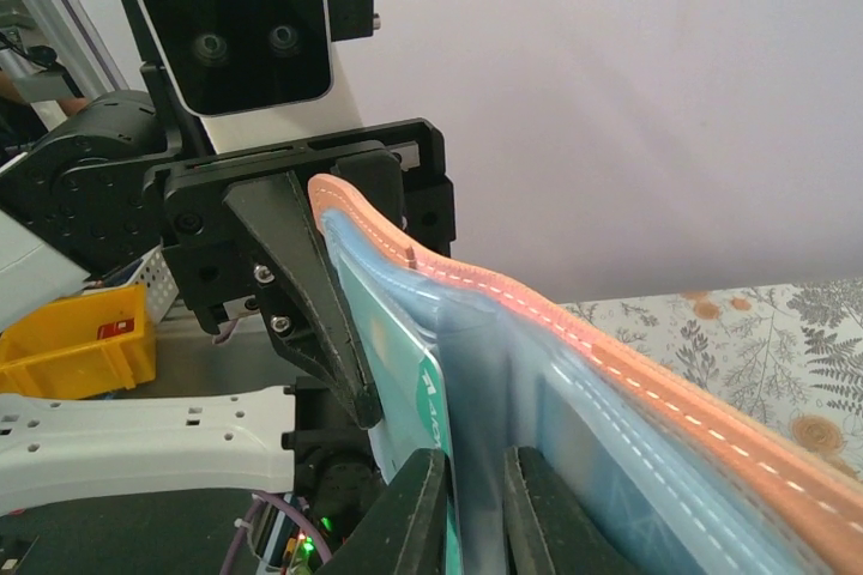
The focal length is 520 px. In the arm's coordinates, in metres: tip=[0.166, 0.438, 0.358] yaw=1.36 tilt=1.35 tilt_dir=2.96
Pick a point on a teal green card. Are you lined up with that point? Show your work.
Teal green card: pixel (406, 371)
Where the gripper would land if lowered vertically: below the picture
Offset right in the picture ≈ -0.014 m
Offset up in the picture ≈ 0.016 m
Picture right, in the arm's axes = (cos(yaw), sin(yaw)) = (cos(1.36), sin(1.36)) = (0.209, 0.978)
Picture up, in the arm's axes = (-sin(yaw), cos(yaw)) = (-0.978, 0.209)
Move = offset right * picture right + offset up * picture up = -0.014 * (0.209, 0.978) + 0.016 * (-0.978, 0.209) = (-0.019, -0.010) m
Goal = tip + move = (0.166, 0.438) + (-0.019, -0.010) = (0.147, 0.428) m
Distance to move = sqrt((-0.019)^2 + (-0.010)^2) = 0.021 m
Lined up (within 0.02 m)? 0.021 >= 0.02, so no
